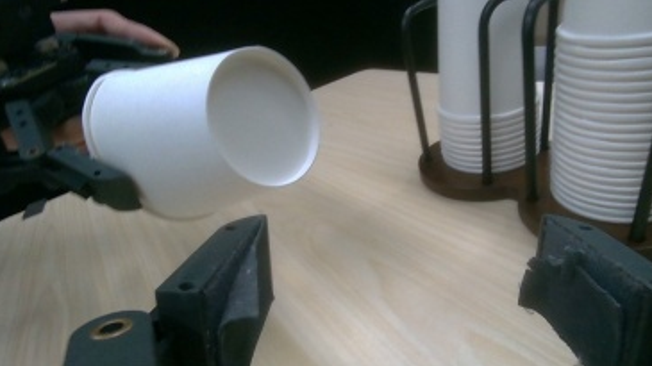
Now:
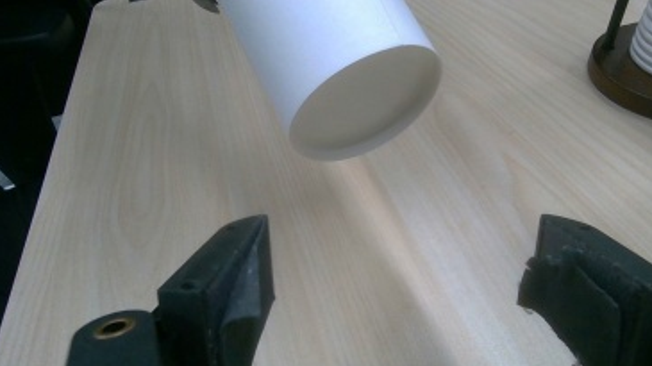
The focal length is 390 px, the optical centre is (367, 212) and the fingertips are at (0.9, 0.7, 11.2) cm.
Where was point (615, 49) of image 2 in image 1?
[433, 160]
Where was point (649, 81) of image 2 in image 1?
[461, 176]
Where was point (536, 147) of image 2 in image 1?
[394, 247]
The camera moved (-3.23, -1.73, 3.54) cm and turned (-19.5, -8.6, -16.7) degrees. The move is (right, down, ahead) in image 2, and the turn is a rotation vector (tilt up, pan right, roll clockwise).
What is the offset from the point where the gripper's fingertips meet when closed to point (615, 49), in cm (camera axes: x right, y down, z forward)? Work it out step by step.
Same point in image 1: (433, 160)
Lens distortion: small
Without the rotation = (433, 160) rotated by (19.5, 8.6, 16.7) degrees = (541, 44)
Parallax in x = 541 - 615 = -74 px
Pixels from centre = 541 - 367 = 174 px
Depth = (focal length · move right - pixels from centre · move ahead) / parallax = (390 · (-3.23) - 174 · 3.54) / (-74) = (-1259.7 - 615.96) / (-74) = -1875.66 / (-74) = 25.3 cm
Right of the camera ≈ 16.2 cm
Down from the camera ≈ -10.8 cm
Offset = (right, down, depth) - fingertips = (16.2, -10.8, 25.3) - (0.9, 0.7, 11.2) = (15.3, -11.5, 14.1) cm
Between the fingers? no
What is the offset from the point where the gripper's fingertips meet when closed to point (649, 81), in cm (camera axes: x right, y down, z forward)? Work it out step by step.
Same point in image 1: (461, 176)
Lens distortion: small
Without the rotation = (461, 176) rotated by (19.5, 8.6, 16.7) degrees = (565, 72)
Parallax in x = 565 - 649 = -84 px
Pixels from centre = 565 - 367 = 198 px
Depth = (focal length · move right - pixels from centre · move ahead) / parallax = (390 · (-3.23) - 198 · 3.54) / (-84) = (-1259.7 - 700.92) / (-84) = -1960.62 / (-84) = 23.3 cm
Right of the camera ≈ 17.0 cm
Down from the camera ≈ -8.0 cm
Offset = (right, down, depth) - fingertips = (17.0, -8.0, 23.3) - (0.9, 0.7, 11.2) = (16.1, -8.7, 12.1) cm
Between the fingers? no
